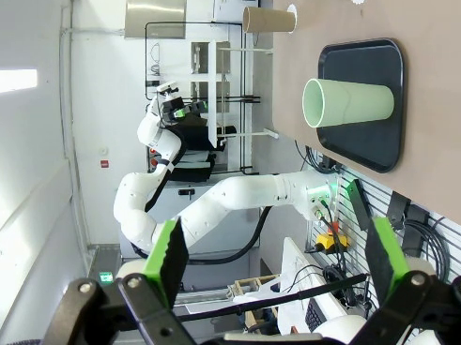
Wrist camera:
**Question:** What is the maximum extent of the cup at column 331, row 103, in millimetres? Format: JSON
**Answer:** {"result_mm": 176}

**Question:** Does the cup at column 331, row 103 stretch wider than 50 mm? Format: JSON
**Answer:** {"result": true}

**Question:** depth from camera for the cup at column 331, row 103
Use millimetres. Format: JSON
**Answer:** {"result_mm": 552}

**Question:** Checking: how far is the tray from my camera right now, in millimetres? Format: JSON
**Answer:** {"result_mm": 681}

